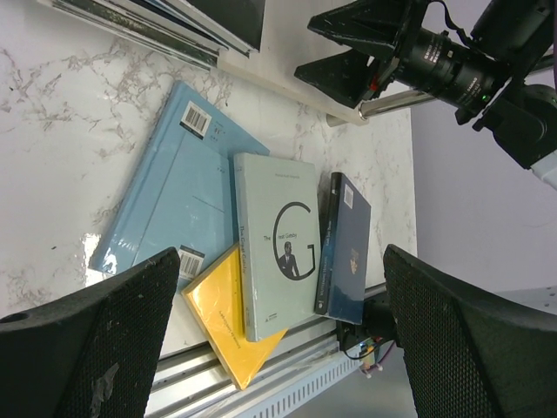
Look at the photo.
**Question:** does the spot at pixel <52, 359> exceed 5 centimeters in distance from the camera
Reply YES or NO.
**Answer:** YES

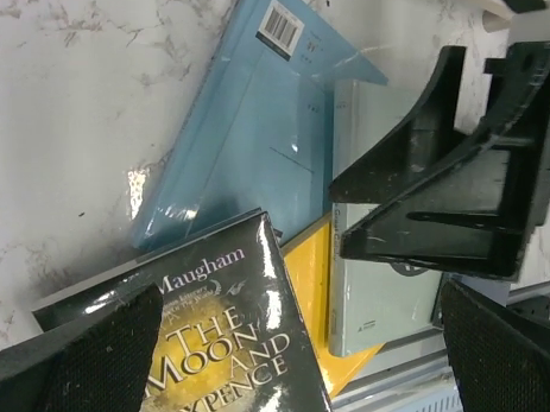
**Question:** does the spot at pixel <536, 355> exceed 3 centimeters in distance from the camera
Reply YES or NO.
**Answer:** YES

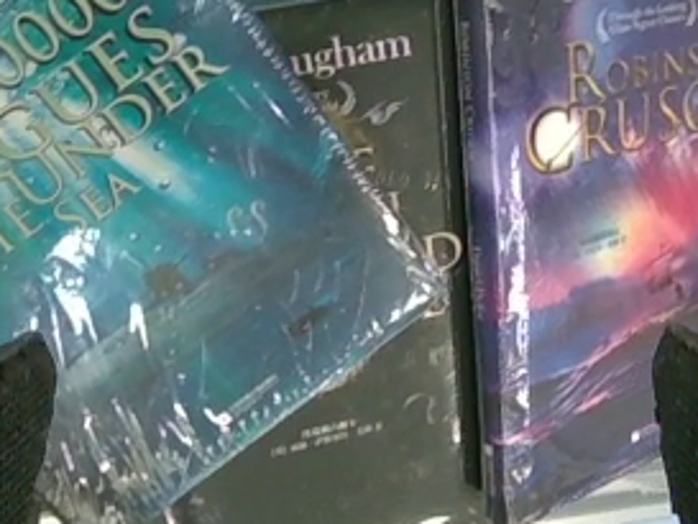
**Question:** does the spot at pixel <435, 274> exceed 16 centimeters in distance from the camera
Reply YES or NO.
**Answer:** YES

